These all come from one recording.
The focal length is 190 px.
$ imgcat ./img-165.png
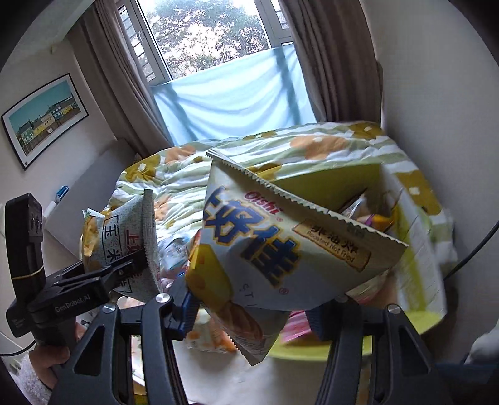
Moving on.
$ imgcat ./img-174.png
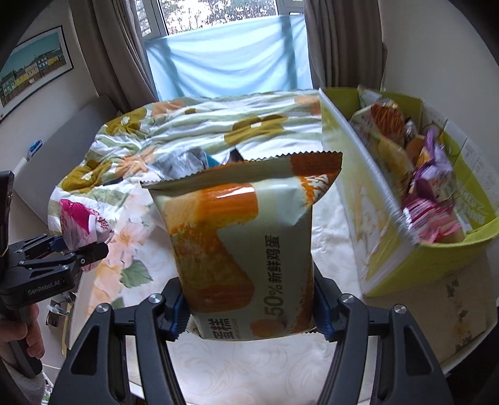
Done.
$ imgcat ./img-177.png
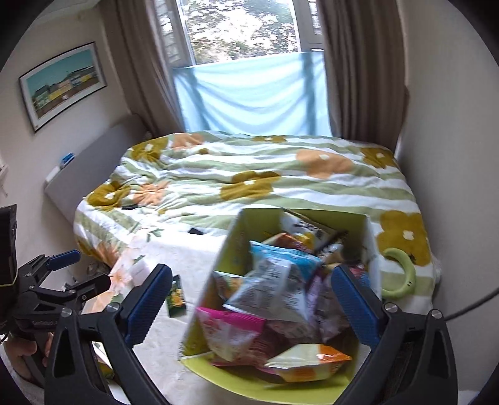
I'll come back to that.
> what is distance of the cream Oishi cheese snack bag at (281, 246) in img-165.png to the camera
0.067 m
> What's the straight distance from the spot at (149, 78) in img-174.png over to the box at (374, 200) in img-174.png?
1.686 m
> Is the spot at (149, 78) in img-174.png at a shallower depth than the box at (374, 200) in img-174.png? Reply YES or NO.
NO
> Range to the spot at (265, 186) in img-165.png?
0.084 m
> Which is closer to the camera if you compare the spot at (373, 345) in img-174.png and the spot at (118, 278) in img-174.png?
The spot at (373, 345) in img-174.png
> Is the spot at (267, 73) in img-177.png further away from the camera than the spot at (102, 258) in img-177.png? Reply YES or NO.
YES
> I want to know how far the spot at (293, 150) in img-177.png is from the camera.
1.021 m
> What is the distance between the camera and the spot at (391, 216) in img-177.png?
0.635 m
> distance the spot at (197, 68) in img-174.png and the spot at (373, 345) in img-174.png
1.741 m
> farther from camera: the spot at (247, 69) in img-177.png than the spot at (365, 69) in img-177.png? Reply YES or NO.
YES
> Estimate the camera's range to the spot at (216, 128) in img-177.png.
1.604 m
